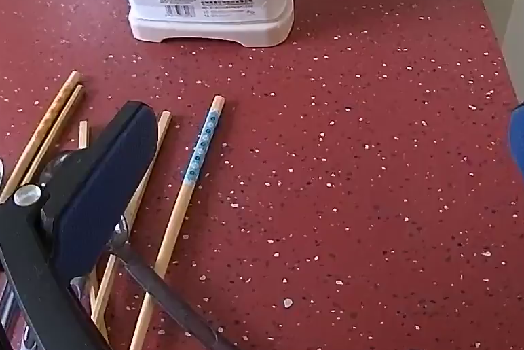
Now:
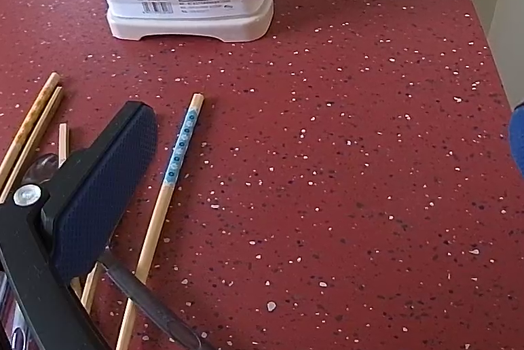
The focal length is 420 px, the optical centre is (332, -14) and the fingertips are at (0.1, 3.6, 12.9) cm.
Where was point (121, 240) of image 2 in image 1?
[139, 236]
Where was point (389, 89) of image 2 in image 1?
[406, 96]
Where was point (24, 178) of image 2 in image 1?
[42, 173]
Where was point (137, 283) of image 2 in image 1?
[155, 278]
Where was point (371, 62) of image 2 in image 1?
[389, 69]
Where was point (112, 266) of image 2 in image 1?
[130, 260]
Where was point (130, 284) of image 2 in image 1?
[148, 279]
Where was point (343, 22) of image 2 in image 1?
[361, 30]
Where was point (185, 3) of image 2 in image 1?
[208, 7]
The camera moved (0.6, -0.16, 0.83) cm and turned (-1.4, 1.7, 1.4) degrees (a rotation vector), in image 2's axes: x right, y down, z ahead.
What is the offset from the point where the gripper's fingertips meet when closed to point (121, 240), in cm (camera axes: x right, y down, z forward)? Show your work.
Same point in image 1: (139, 236)
Lens distortion: too large to triangulate
Estimated depth ≈ 17.8 cm
Right of the camera ≈ -11.7 cm
Down from the camera ≈ 14.0 cm
Offset = (right, down, depth) - fingertips = (-11.7, 14.0, 17.8) - (0.1, 3.6, 12.9) = (-11.8, 10.4, 4.9) cm
If I closed now, would that point be between the fingertips? no
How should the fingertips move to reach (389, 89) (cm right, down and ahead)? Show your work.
Same point in image 1: (406, 96)
Lens distortion: small
Corrected for the turn = (406, 96) rotated by (1.4, -1.7, -1.4) degrees = (395, 83)
Shift in x = 395 - 389 = 6 px, too small to triangulate
Estimated depth ≈ 28.3 cm
Right of the camera ≈ 3.9 cm
Down from the camera ≈ 7.1 cm
Offset = (right, down, depth) - fingertips = (3.9, 7.1, 28.3) - (0.1, 3.6, 12.9) = (3.8, 3.5, 15.4) cm
If I closed now, would that point be between the fingertips? no
